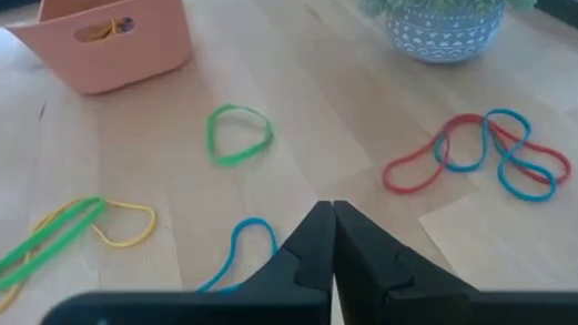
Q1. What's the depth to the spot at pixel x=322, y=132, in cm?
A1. 28 centimetres or so.

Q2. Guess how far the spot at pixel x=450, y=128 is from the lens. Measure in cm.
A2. The spot at pixel x=450, y=128 sits about 26 centimetres away.

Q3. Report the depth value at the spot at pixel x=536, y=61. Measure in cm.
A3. Somewhere near 30 centimetres.

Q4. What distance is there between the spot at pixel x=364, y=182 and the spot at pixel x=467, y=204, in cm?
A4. Roughly 6 centimetres.

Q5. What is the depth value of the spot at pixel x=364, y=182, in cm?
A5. The camera is 24 centimetres from the spot at pixel x=364, y=182.

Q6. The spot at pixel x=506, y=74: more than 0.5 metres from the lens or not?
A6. no

